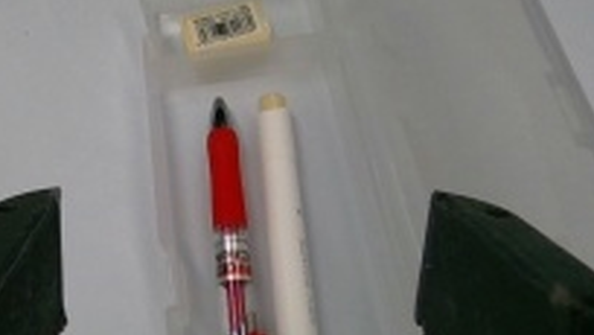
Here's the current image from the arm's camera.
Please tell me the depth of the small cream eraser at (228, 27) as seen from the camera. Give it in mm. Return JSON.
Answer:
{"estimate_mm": 253}
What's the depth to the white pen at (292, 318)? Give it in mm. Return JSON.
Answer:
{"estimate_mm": 204}
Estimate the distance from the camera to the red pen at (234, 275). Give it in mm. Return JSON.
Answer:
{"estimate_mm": 208}
